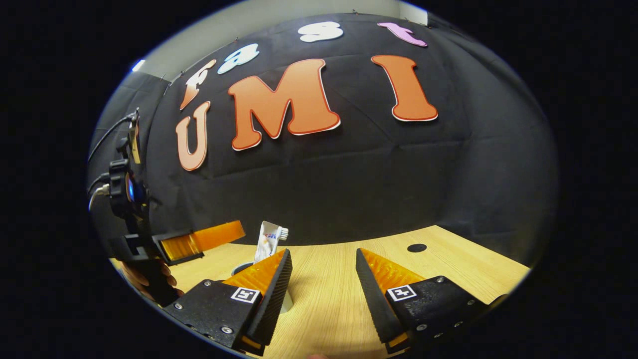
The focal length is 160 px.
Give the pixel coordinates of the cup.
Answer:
(241, 269)

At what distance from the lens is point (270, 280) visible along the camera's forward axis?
8.8 centimetres

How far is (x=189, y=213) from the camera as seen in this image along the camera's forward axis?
61.2 centimetres

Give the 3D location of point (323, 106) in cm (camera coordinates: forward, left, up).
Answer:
(42.1, -1.0, 25.6)

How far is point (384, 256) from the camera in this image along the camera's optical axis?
0.337 metres

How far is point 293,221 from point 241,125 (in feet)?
1.353

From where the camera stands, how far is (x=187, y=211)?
0.615 metres

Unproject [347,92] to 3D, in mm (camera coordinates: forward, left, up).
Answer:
(406, -82, 310)

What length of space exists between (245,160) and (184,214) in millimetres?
569

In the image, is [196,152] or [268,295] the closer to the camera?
[268,295]

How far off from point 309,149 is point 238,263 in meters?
0.453

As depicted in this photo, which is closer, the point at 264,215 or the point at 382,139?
the point at 382,139

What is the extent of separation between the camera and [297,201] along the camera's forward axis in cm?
49.9

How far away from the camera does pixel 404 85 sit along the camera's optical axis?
1.204ft

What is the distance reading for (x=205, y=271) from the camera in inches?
11.97

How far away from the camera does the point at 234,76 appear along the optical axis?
18.41 inches

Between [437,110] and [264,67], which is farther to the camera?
[264,67]

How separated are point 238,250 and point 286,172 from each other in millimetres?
387
